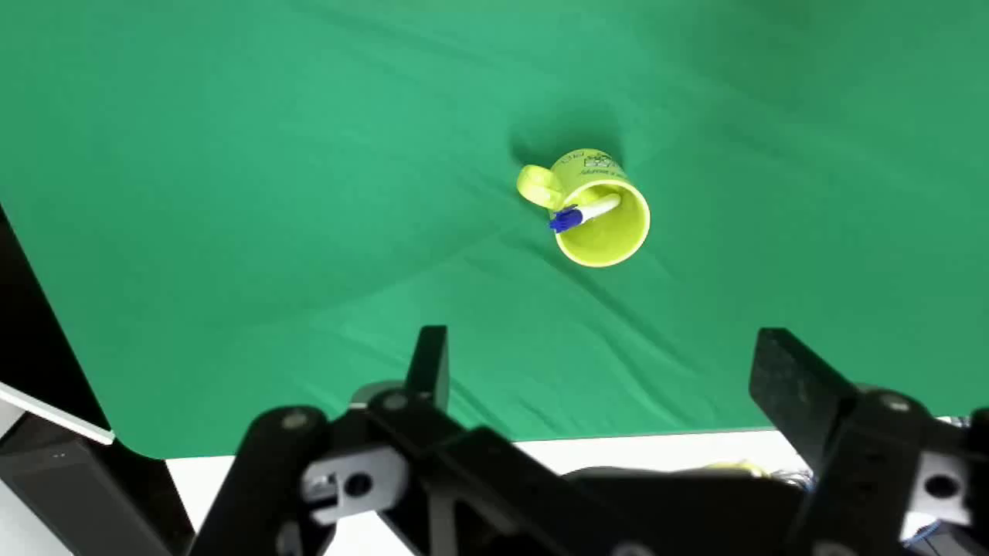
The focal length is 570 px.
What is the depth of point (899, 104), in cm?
57.4
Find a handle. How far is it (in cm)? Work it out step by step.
Location: (537, 184)
Edges: (518, 177), (563, 195)
Apparent size = sqrt((563 - 518)^2 + (195 - 177)^2) = 48 px
Actual size: about 4.5 cm
Distance = focal length * actual size / apparent size = 570 * 4.5 / 48 = 53.4 cm
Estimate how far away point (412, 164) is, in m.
0.575
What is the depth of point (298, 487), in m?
0.093
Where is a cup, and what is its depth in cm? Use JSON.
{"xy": [585, 176], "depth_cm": 51.2}
